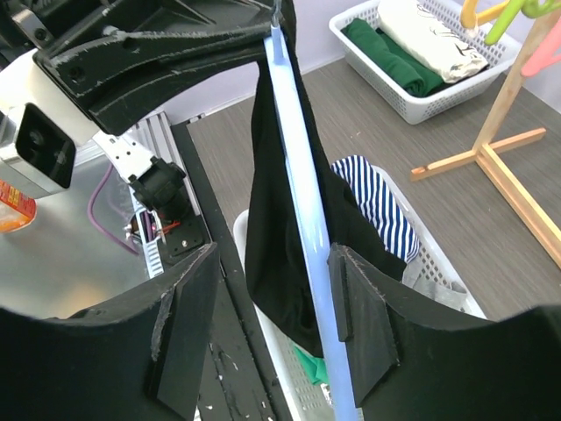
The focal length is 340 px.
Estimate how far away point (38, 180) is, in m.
0.196
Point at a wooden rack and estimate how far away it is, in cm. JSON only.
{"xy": [484, 153], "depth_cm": 62.5}
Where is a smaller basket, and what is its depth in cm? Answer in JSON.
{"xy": [415, 110], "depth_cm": 66.6}
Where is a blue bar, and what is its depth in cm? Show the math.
Position in the image: (301, 168)
Edge pixels: (298, 227), (325, 221)
Span in pixels = sqrt((325 - 298)^2 + (227 - 221)^2) = 28 px
Actual span: about 1.3 cm
Depth = focal length * actual span / span in pixels = 340 * 1.3 / 28 = 15.8 cm
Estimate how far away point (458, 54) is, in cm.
66.7
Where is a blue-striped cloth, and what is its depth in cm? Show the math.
Position in the image: (377, 203)
Edge pixels: (347, 158), (414, 257)
Span in pixels = sqrt((414 - 347)^2 + (257 - 158)^2) = 120 px
Actual span: about 18.3 cm
Depth = focal length * actual span / span in pixels = 340 * 18.3 / 120 = 51.9 cm
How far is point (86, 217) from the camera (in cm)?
73.4
